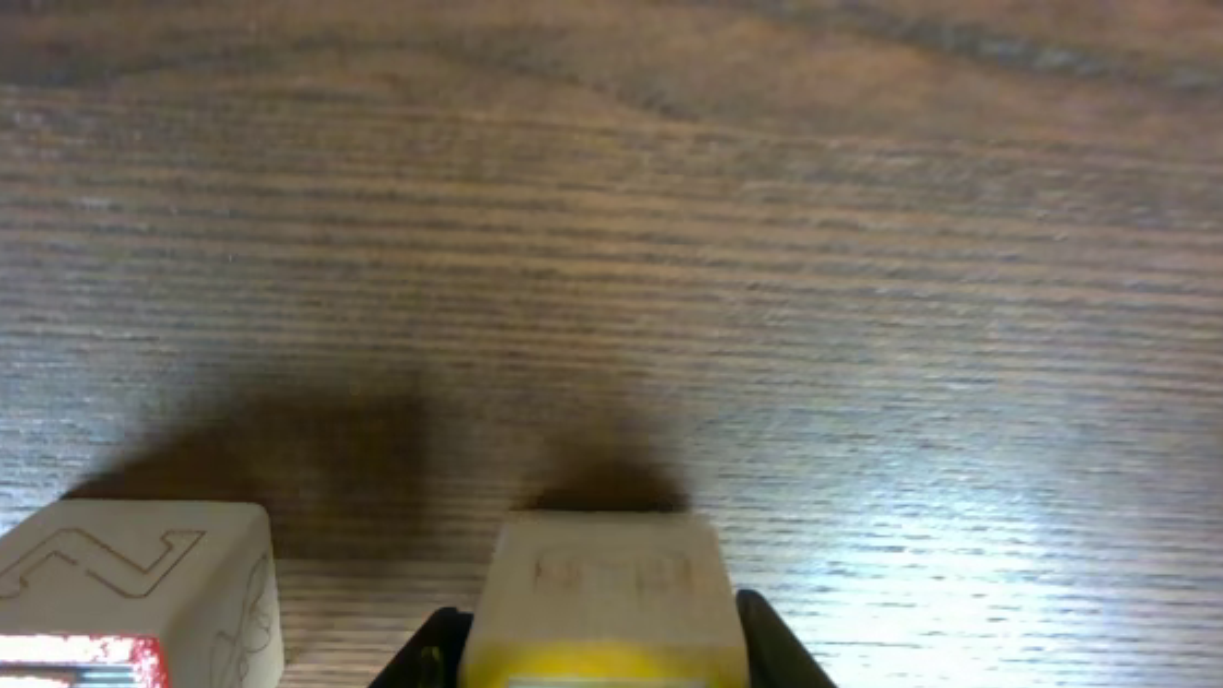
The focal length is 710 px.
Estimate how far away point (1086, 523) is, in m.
0.110
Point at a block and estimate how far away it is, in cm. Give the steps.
Location: (606, 656)
Edges: (466, 649), (745, 649)
Size in the image = 745 − 466 = 279 px
Real size ≈ 3.0 cm
Depth = focal length × real size / size in the image = 710 × 3.0 / 279 = 7.6 cm
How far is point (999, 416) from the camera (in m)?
0.103
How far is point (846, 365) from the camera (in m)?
0.100
